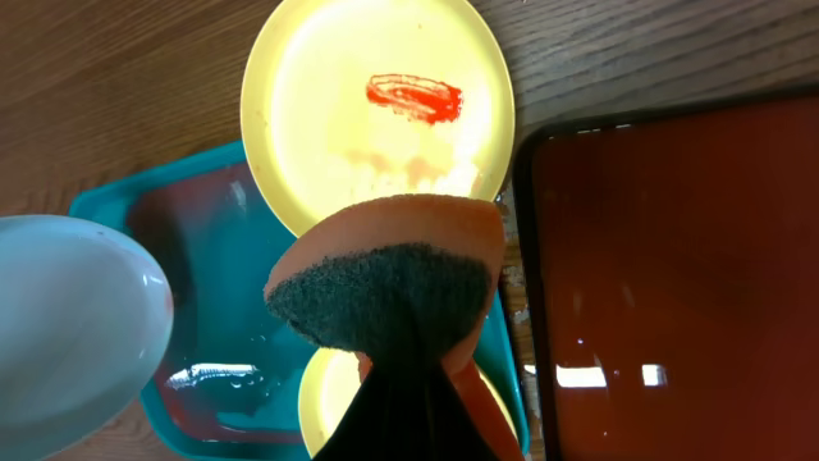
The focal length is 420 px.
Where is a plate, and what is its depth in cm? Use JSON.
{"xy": [379, 101], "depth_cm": 27.1}
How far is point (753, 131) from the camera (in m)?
0.220
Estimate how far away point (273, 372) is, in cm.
38.8
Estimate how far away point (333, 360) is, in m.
0.346
